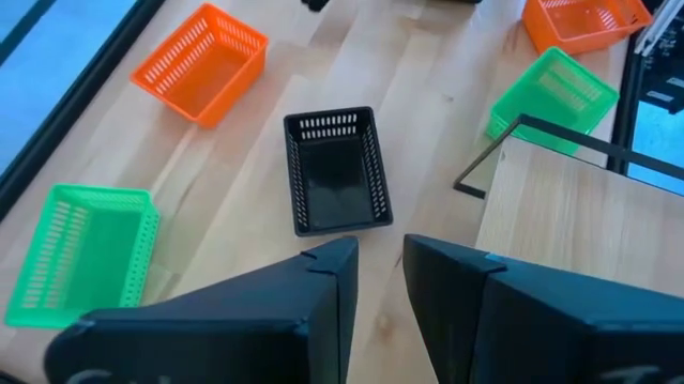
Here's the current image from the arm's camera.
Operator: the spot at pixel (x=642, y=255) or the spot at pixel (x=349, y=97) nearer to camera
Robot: The spot at pixel (x=642, y=255), I think.
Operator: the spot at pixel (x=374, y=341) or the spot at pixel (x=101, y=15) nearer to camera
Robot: The spot at pixel (x=374, y=341), I think.
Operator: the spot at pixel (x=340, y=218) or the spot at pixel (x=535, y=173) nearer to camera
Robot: The spot at pixel (x=535, y=173), I think.
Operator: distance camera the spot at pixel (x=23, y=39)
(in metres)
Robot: Close to 1.523 meters.
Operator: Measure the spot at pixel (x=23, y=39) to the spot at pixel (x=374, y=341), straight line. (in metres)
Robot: Around 2.002 meters.
